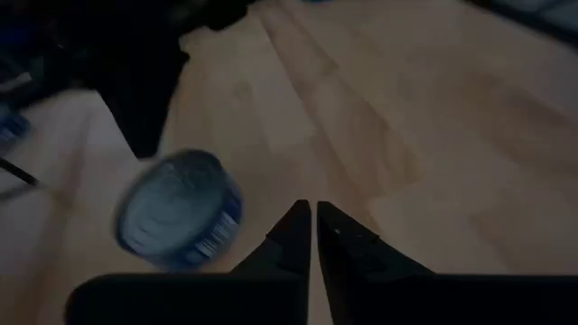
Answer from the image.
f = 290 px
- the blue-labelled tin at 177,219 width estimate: 8 cm.
